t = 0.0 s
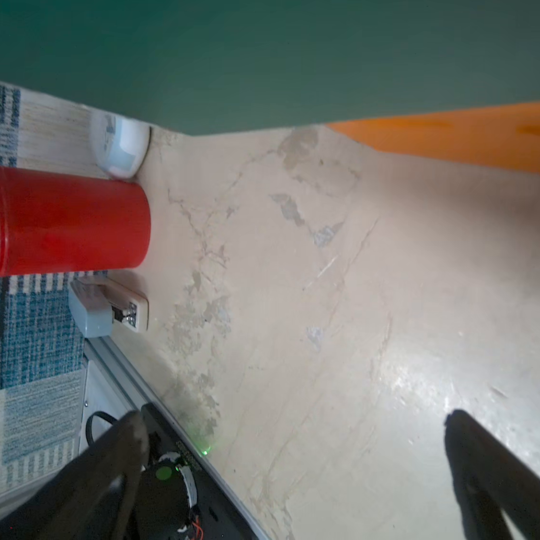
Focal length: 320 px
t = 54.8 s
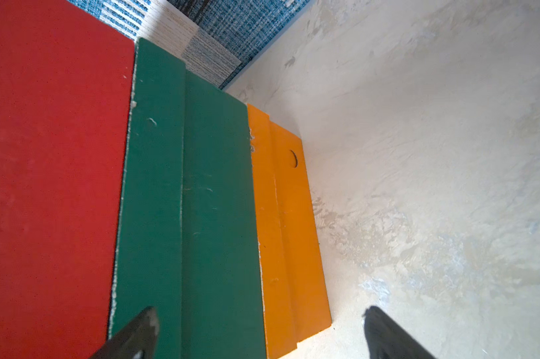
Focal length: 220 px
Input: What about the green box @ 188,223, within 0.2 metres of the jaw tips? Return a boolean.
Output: True
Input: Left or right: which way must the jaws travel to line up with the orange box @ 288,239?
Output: Right.
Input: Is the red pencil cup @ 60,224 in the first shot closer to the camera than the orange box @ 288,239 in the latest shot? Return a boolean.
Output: False
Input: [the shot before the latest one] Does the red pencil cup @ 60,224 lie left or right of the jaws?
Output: Left.
